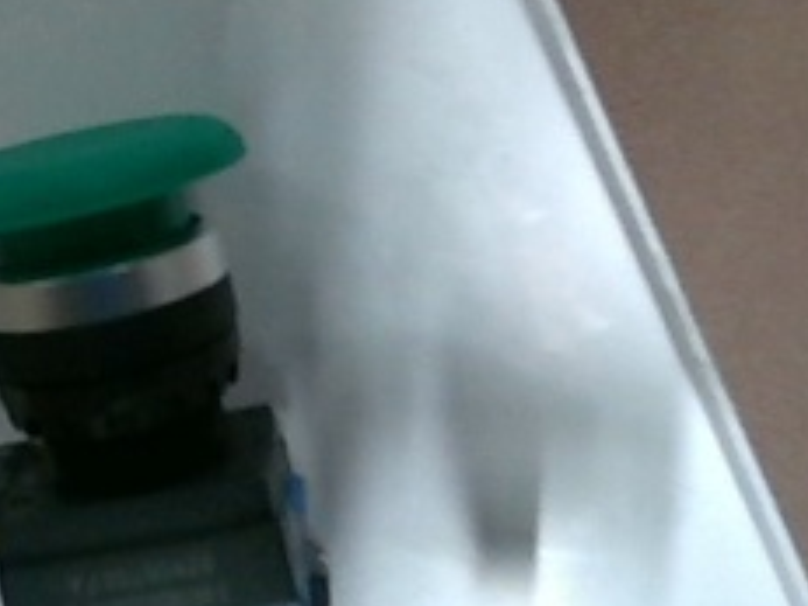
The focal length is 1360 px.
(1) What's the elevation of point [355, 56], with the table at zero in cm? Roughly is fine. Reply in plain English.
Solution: It's 0 cm up.
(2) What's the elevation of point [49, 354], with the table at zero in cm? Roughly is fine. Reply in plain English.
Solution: Its height is 3 cm.
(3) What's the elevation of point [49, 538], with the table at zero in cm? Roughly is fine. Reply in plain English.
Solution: Its height is 3 cm.
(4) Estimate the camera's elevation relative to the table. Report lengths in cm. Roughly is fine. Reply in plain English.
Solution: It's 18 cm up.
